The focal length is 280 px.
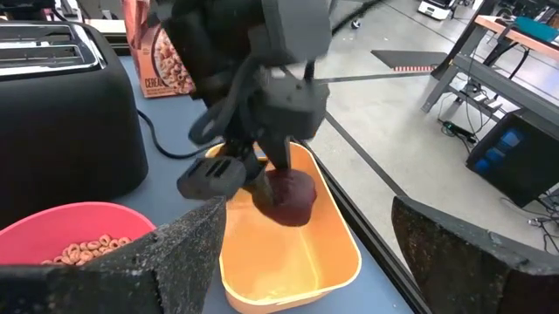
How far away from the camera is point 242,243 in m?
0.353

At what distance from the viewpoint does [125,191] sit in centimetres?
35.2

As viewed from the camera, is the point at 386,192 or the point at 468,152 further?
the point at 468,152

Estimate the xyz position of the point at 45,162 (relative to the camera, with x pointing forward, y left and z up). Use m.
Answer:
(0.265, 0.223, -0.004)

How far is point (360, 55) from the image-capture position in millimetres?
2991

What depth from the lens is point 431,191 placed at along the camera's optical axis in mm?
1785

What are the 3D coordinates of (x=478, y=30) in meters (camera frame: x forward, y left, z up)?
(2.129, -1.497, 0.979)

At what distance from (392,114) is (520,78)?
1.088 metres

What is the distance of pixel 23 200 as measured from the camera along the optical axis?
27.6 centimetres

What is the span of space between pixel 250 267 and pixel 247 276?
0.035 ft

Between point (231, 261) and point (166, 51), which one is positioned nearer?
point (231, 261)

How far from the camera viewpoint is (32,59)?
0.244 m

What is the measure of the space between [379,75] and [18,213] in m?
2.924

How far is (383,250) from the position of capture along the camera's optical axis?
0.380 meters

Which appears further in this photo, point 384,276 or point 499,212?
point 499,212

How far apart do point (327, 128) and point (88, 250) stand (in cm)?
184.6

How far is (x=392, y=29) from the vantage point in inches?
152.78
